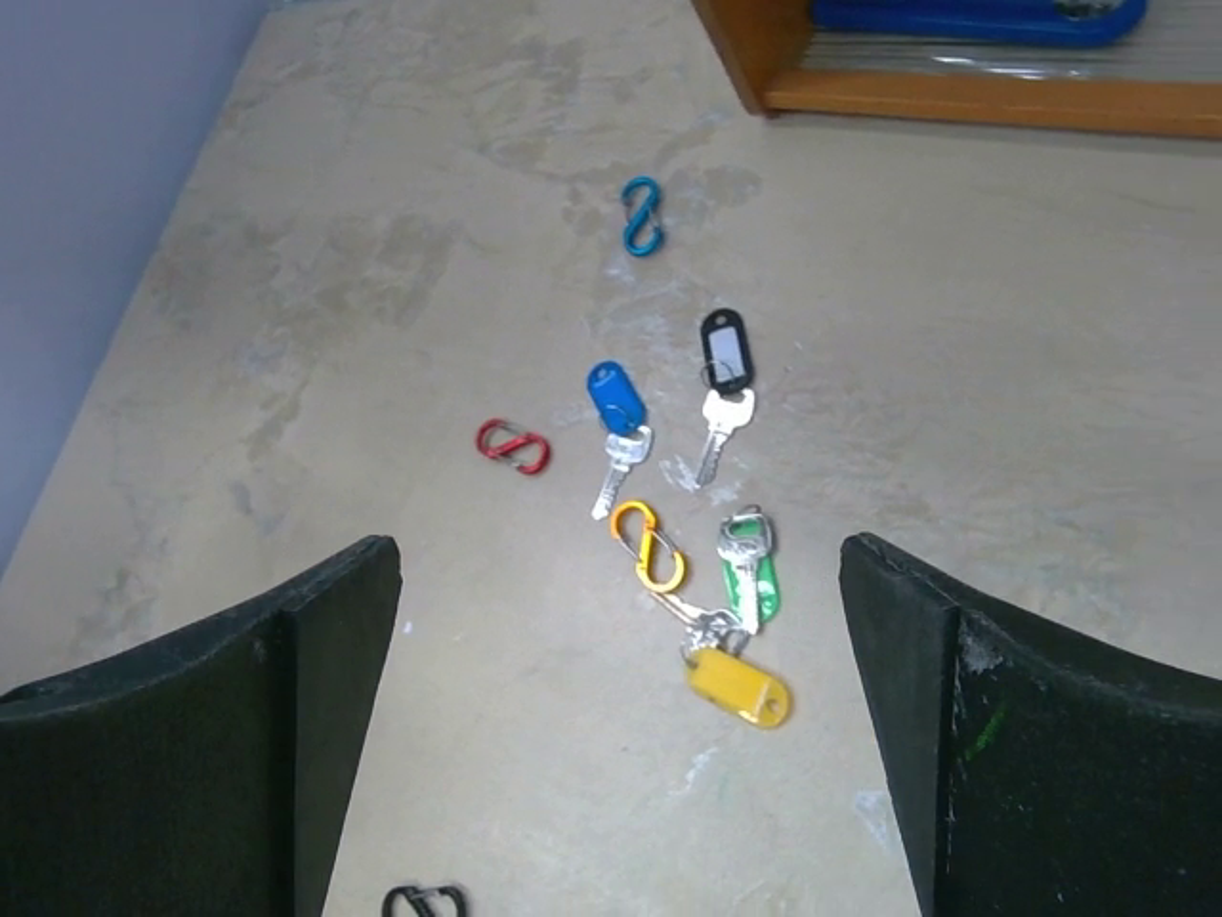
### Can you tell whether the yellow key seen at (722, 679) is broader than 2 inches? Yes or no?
No

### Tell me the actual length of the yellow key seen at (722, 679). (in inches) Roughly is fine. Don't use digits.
Two inches

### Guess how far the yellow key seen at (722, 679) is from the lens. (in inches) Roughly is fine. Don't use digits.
Thirteen inches

